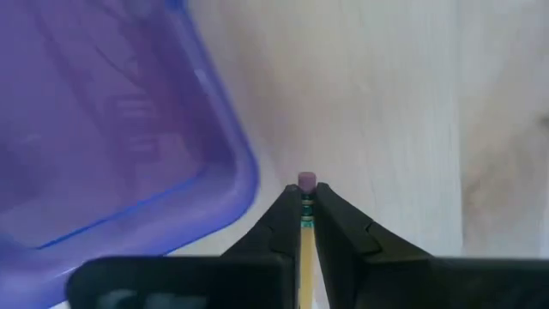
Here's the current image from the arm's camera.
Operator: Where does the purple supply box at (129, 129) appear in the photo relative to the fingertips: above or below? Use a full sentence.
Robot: In the photo, the purple supply box at (129, 129) is above the fingertips.
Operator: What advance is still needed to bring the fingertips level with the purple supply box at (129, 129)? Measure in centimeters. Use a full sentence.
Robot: The remaining forward travel before the fingers are even with the purple supply box at (129, 129) is 2.0 cm.
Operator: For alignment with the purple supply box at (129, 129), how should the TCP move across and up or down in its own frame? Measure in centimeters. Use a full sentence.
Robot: The alignment correction needed for the purple supply box at (129, 129) in the gripper's frame is 7.4 cm to the left and 2.4 cm up.
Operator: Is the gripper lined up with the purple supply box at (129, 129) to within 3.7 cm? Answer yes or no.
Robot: No
